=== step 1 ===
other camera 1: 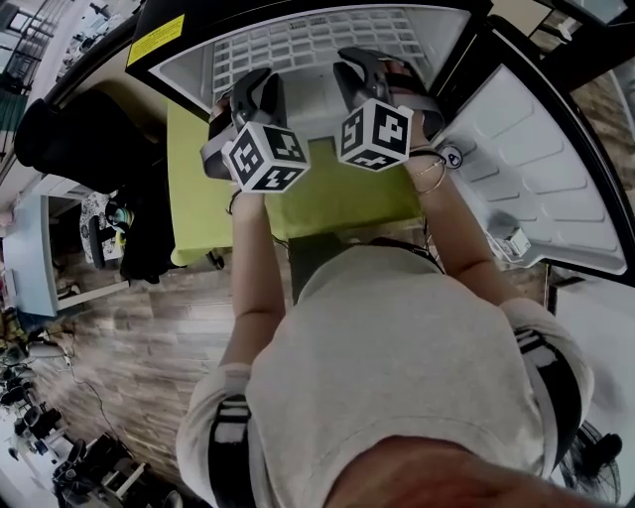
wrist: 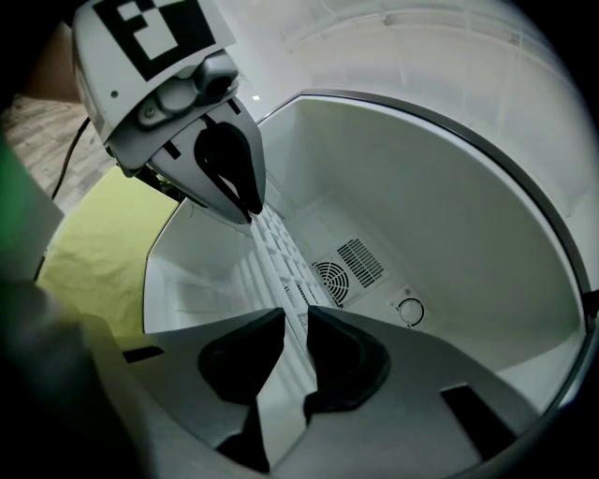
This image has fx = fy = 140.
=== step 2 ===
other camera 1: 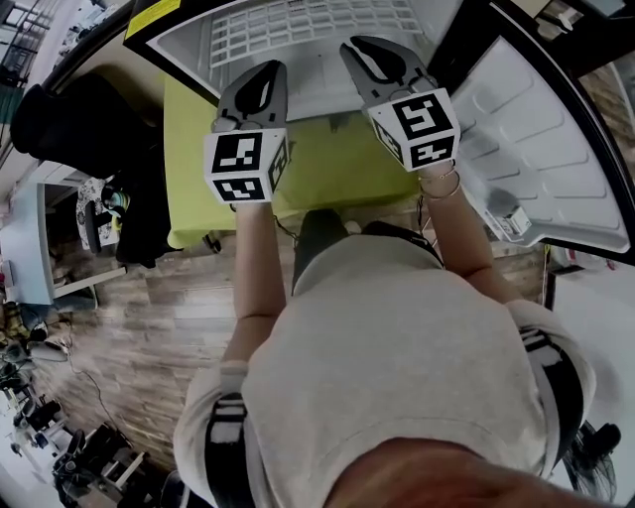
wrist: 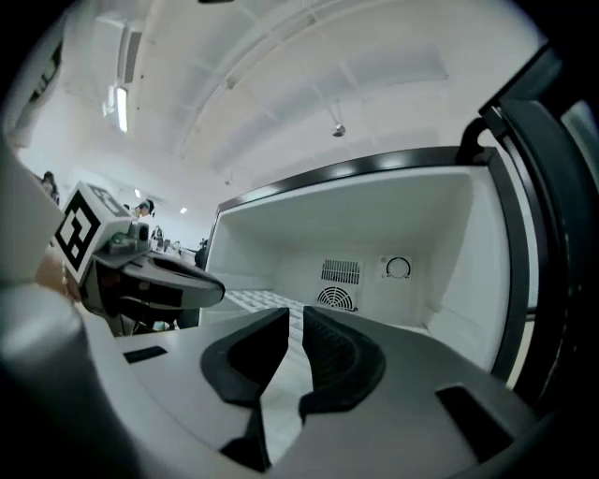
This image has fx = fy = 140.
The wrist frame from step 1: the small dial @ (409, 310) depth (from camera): 17.9 centimeters
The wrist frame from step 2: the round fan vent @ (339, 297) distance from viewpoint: 28.4 centimeters
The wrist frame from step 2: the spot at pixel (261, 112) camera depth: 191.8 centimeters
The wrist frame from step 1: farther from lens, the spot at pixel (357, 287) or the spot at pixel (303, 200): the spot at pixel (303, 200)
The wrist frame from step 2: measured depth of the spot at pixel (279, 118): 200.7 centimeters
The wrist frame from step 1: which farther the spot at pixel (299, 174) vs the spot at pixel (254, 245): the spot at pixel (254, 245)
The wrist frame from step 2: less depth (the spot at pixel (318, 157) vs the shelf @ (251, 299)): the shelf @ (251, 299)
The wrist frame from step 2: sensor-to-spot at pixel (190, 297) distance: 11.1 centimeters
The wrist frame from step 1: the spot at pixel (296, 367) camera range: 21.5 centimeters
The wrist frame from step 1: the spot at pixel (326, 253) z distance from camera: 27.7 centimeters
